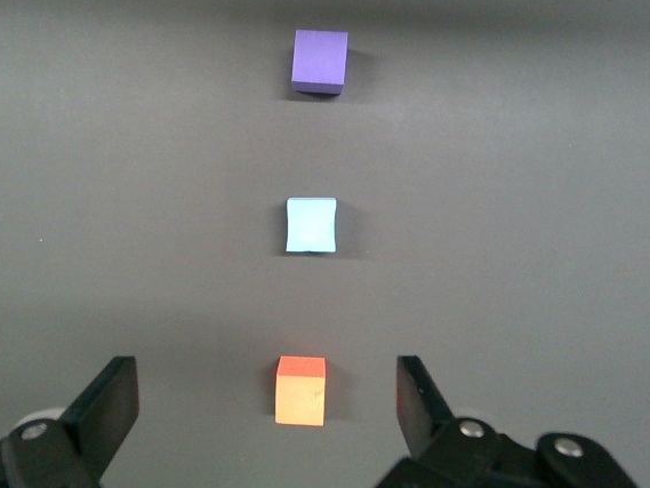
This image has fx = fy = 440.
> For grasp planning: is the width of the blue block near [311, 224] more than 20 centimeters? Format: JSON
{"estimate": false}
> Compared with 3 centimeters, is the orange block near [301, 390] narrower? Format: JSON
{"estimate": false}
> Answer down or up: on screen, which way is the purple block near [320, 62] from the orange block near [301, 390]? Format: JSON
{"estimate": "up"}
